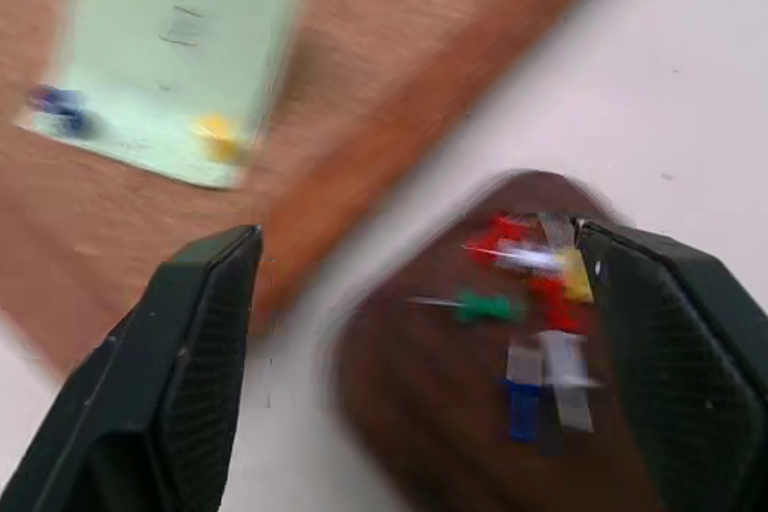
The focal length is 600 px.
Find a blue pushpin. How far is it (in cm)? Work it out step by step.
Pixel: (525, 362)
Edge pixels: (525, 347), (525, 440)
Span in the image = 440 - 347 = 93 px
Real span ≈ 2.0 cm
Distance from the camera = focal length * real span / span in the image = 600 * 2.0 / 93 = 12.9 cm
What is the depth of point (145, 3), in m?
0.144
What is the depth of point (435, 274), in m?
0.145
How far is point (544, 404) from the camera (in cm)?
13.5
